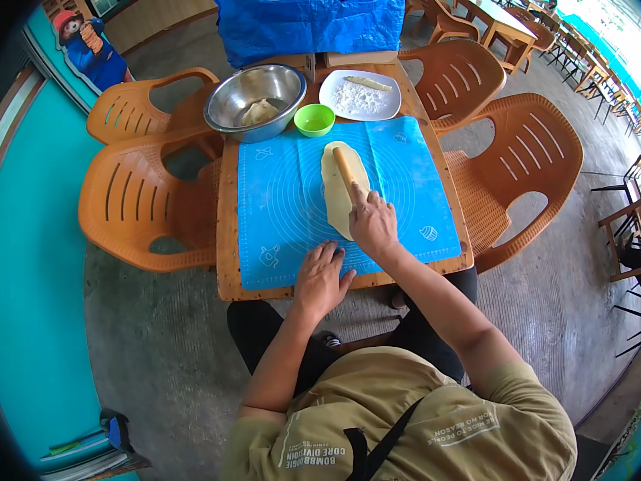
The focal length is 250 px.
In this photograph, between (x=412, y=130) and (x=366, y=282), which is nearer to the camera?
(x=366, y=282)

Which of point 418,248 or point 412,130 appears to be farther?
point 412,130

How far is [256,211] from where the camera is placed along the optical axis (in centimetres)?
55.1

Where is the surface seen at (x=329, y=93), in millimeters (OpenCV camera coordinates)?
(20, -432, 634)

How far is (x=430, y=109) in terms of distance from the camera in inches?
35.93

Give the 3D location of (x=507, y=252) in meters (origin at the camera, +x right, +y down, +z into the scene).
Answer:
(0.629, 0.041, 0.657)

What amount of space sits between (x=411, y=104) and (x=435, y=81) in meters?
0.517

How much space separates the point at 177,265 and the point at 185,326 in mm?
594

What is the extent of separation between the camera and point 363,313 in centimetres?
104.7

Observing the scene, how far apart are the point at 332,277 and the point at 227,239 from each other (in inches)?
10.52

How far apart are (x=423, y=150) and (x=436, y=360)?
51.4cm

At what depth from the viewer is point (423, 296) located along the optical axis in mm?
380

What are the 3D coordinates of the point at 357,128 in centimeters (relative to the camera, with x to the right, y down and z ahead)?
(9.4, -29.8, 60.1)

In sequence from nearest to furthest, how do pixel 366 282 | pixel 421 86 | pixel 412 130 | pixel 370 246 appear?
pixel 370 246 → pixel 366 282 → pixel 412 130 → pixel 421 86

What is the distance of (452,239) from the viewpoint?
50.8 centimetres

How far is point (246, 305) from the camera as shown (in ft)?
2.172

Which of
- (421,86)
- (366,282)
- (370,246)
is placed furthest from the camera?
(421,86)

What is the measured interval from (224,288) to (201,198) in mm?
588

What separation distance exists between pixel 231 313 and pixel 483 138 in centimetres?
167.8

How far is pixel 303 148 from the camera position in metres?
0.588

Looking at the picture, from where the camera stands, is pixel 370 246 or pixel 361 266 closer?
pixel 370 246

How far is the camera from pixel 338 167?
0.555m

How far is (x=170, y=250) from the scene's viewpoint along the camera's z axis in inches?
44.69
